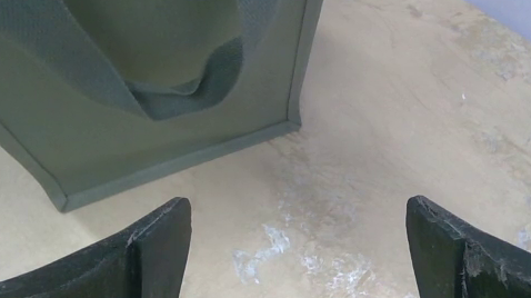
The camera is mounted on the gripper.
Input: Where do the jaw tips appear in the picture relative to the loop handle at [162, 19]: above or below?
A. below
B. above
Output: A.
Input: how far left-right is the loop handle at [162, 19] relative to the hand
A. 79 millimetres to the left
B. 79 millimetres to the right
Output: A.
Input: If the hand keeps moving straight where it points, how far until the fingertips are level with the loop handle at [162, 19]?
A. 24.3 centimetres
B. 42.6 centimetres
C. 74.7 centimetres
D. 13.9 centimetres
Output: D.
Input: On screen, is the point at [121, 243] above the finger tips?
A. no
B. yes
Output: A.
